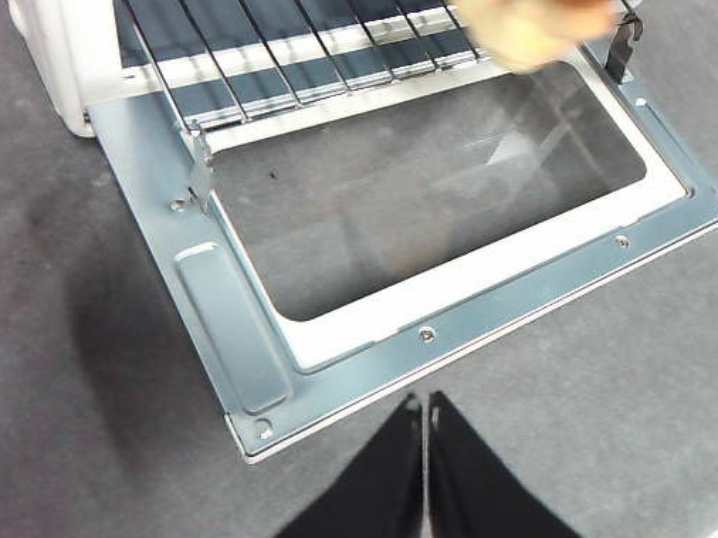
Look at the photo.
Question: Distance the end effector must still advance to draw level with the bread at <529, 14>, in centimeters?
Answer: ~14 cm

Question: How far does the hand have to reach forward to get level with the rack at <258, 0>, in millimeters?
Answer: ~260 mm

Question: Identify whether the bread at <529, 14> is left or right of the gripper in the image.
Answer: Right

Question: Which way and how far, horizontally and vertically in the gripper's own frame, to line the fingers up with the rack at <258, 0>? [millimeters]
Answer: Left 90 mm and up 79 mm

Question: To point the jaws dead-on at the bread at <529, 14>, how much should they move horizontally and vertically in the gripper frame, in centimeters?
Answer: Right 4 cm and up 7 cm

